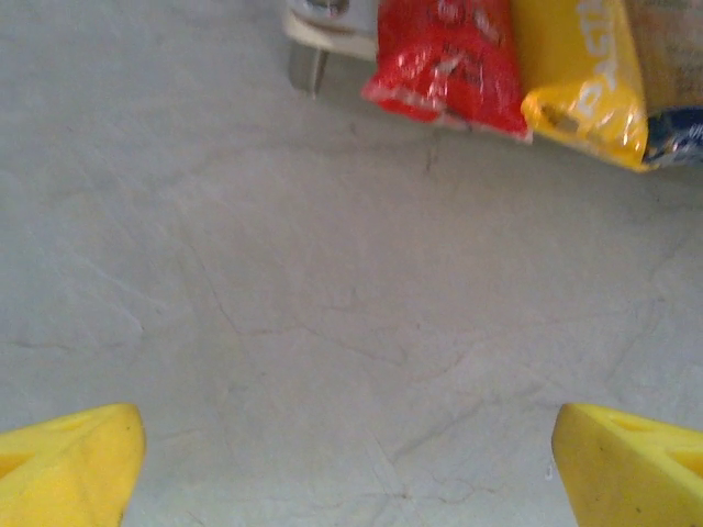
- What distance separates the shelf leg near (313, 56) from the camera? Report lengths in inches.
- 10.6 inches.
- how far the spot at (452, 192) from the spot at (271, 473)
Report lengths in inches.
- 8.1 inches.
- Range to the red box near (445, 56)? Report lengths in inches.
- 7.9 inches.
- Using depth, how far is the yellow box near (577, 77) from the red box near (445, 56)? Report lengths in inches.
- 2.6 inches.
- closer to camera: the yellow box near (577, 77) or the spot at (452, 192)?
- The yellow box near (577, 77).
